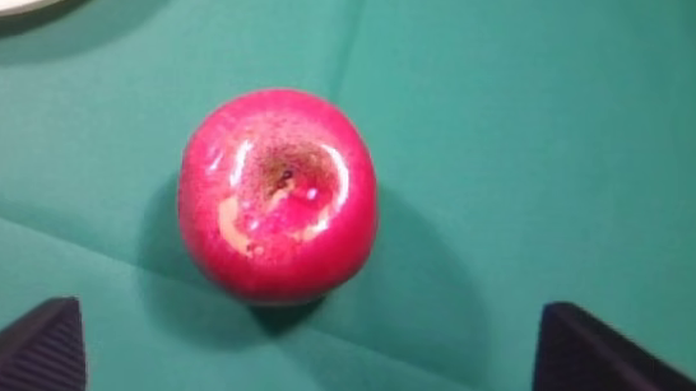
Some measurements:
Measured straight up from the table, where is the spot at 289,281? approximately 6.2 cm
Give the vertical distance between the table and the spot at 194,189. approximately 6.4 cm
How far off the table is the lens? approximately 27.2 cm
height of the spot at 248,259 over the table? approximately 6.6 cm
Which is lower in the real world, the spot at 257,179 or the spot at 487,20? the spot at 487,20
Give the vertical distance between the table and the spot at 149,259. approximately 0.0 cm
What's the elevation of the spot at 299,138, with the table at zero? approximately 6.9 cm
